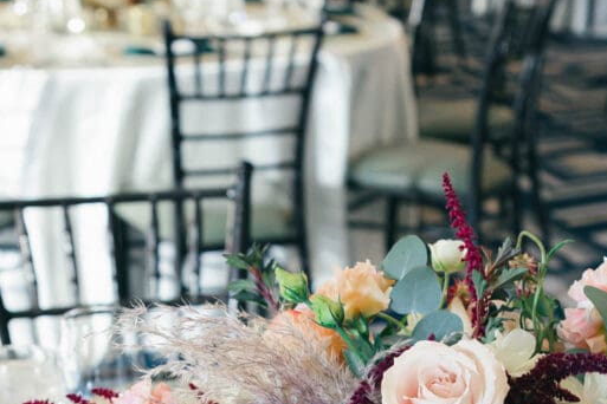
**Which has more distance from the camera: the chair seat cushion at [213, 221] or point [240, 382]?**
The chair seat cushion at [213, 221] is further away.

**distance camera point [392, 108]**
It's roughly 450.8 cm from the lens.

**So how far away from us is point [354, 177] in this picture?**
434.7 cm from the camera.

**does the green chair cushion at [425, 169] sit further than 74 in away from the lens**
yes

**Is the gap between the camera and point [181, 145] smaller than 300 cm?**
no

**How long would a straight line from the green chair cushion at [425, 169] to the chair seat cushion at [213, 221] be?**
About 57.6 cm, straight-line.

